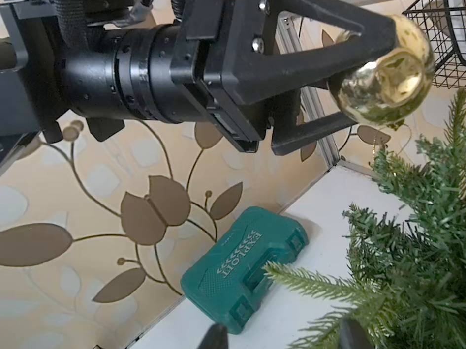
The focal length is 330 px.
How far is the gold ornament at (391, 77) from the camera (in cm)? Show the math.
Real span ≈ 3.4 cm
Edge pixels: (370, 61), (422, 101)
Span in the image = √((422 - 370)² + (101 - 61)²) = 66 px
Distance from the camera = focal length · real span / span in the image = 330 · 3.4 / 66 = 17.0 cm
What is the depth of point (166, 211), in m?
0.782
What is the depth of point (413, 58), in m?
0.168
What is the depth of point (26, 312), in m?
0.670
